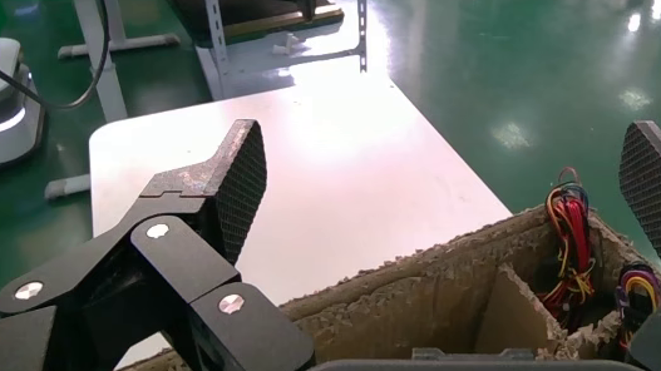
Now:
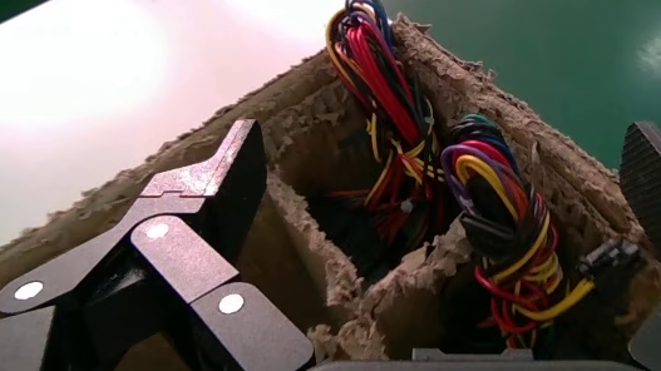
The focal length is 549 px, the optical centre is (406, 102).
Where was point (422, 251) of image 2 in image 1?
[590, 327]
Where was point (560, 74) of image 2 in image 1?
hidden
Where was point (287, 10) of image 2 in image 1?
[410, 159]
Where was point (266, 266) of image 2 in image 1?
[459, 327]
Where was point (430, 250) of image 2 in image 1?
[594, 328]
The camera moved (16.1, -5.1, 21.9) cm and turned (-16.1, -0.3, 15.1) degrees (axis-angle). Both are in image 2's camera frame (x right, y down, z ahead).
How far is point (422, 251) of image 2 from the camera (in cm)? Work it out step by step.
Match in image 1: (590, 327)
Lens distortion: small
Corrected for the turn = (590, 327) rotated by (16.1, 0.3, -15.1) degrees = (612, 112)
Shift in x = 612 - 422 = 190 px
Pixels from centre = 612 - 406 = 206 px
Depth = (focal length * move right - pixels from centre * move ahead) / shift = (549 * 16.1 - 206 * 21.9) / 190 = (8838.9 - 4511.4) / 190 = 4327.5 / 190 = 22.8 cm
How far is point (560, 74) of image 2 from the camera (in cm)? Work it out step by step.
Match in image 1: hidden, so can't triangulate
Depth by eye ~ 136.0 cm
